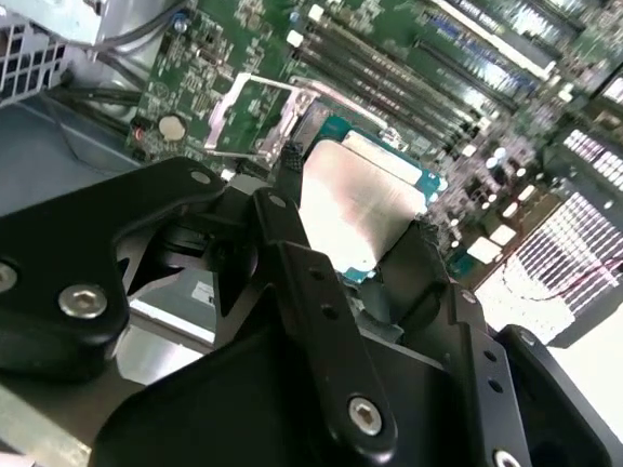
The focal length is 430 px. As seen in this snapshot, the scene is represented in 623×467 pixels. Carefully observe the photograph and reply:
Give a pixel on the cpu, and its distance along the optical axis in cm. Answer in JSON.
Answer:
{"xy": [367, 200], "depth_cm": 14.6}

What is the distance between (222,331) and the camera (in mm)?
99

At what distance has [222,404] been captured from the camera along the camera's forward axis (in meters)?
0.063

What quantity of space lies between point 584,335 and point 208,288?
0.223 metres

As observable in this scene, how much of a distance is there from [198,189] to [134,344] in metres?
0.369

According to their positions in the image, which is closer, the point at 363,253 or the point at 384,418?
the point at 384,418

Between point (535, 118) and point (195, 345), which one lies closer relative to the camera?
point (195, 345)

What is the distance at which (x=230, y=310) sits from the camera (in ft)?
0.330

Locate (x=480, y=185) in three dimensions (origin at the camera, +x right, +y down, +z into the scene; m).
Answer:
(0.137, -0.039, 0.345)

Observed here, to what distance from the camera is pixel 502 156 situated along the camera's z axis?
32.8 cm

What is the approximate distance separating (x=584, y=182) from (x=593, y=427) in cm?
25.4

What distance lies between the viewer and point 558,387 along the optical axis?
9.3 centimetres

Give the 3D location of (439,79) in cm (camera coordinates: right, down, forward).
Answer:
(9.2, -11.0, 30.5)

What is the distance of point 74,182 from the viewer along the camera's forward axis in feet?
0.965

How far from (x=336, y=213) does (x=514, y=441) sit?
0.092 metres

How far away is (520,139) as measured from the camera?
32.5 cm

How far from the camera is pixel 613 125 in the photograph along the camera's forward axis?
270 millimetres

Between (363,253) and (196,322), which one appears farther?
(196,322)
